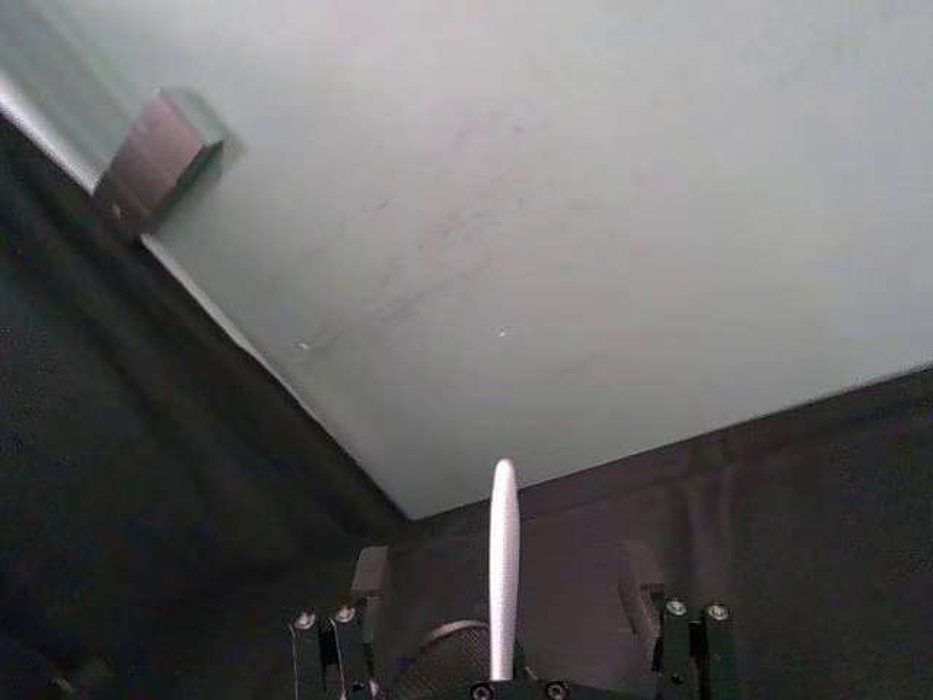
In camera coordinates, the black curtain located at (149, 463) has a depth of 90.5 cm.
